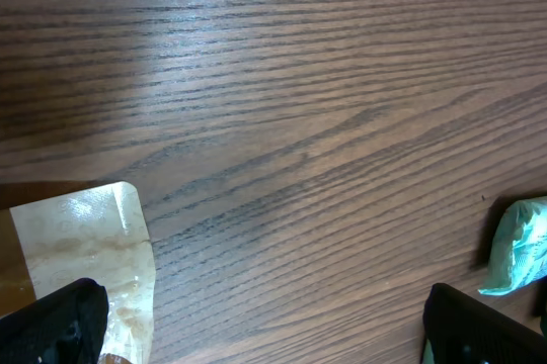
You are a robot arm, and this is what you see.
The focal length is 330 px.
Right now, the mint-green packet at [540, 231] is 235 millimeters from the gripper tips.
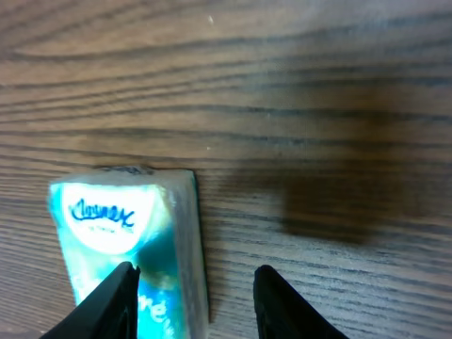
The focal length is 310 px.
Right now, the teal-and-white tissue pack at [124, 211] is 34 millimeters from the gripper tips.
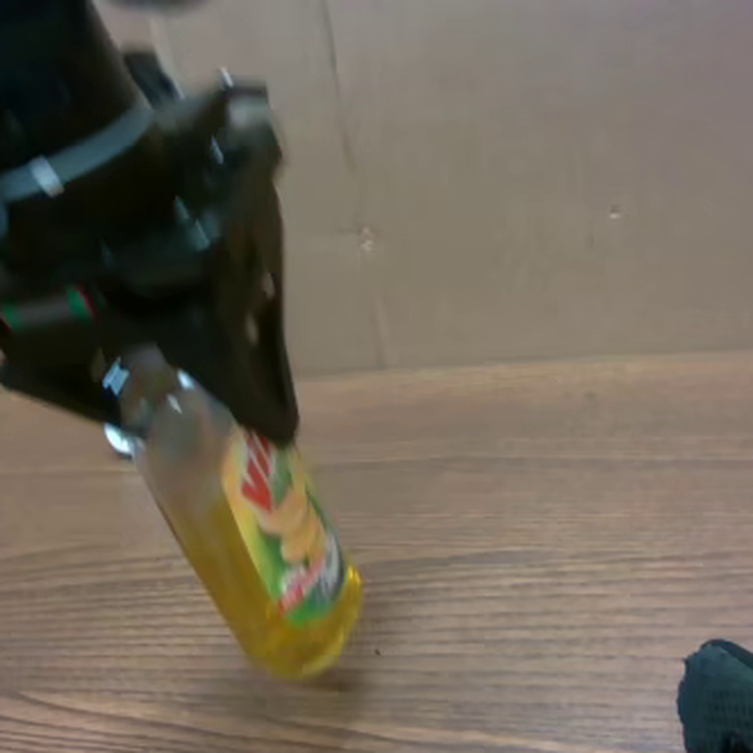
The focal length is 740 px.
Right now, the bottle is 152 millimeters from the gripper tips.
